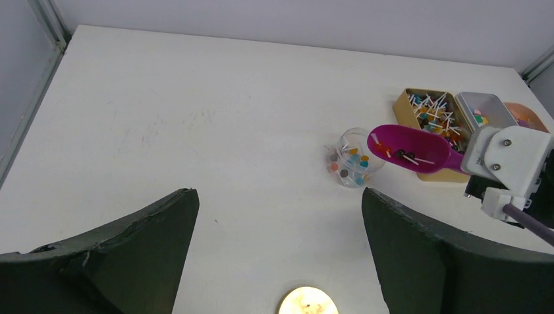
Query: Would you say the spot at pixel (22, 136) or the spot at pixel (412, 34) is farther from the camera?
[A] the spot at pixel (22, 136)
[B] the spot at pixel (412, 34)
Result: B
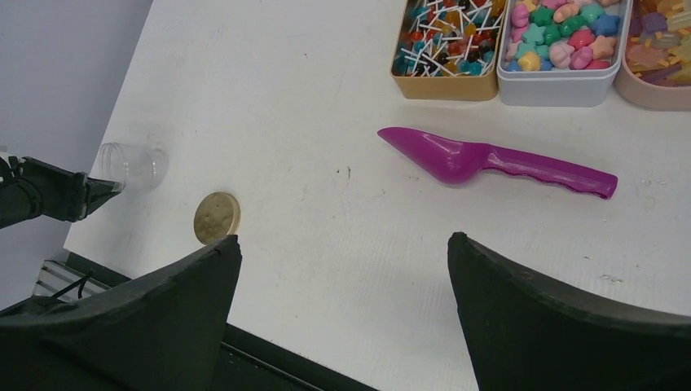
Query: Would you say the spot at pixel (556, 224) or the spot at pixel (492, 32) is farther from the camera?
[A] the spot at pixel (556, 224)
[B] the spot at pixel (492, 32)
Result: B
